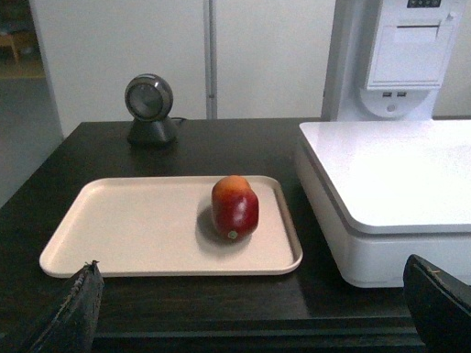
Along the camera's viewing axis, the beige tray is 47.4 centimeters out.
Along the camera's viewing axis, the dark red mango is 43.4 centimeters out.
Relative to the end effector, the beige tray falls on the left.
